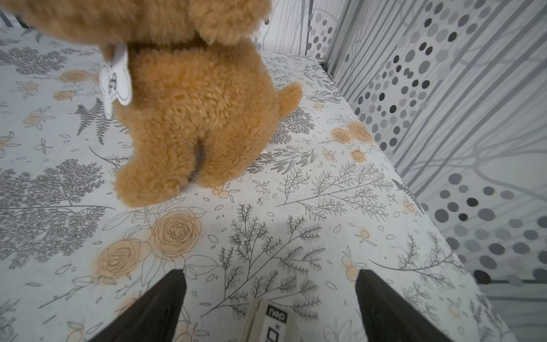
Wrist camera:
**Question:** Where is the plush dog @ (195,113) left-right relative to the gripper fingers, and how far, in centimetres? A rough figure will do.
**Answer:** 6 cm left

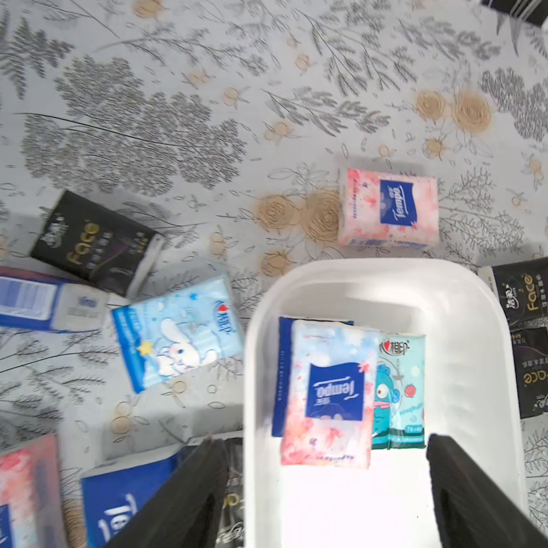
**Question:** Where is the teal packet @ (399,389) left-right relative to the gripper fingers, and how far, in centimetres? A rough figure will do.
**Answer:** 5 cm right

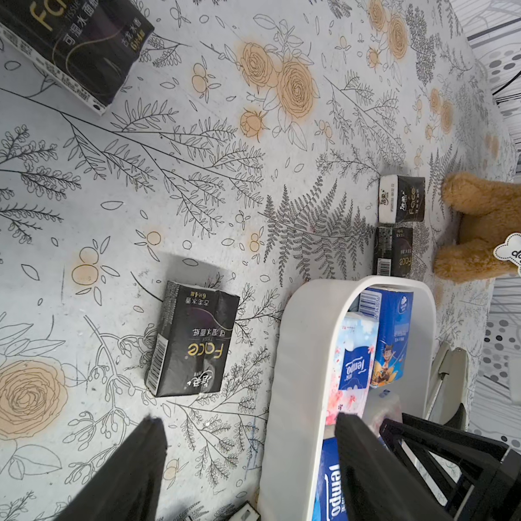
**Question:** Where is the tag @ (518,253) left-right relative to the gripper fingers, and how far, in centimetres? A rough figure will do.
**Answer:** 34 cm right

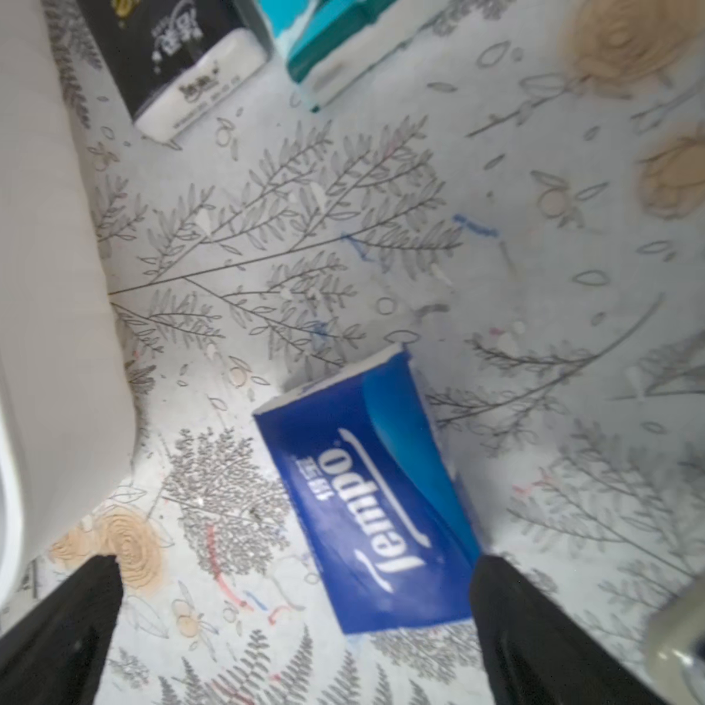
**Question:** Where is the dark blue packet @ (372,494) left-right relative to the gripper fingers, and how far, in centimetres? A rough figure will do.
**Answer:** 2 cm right

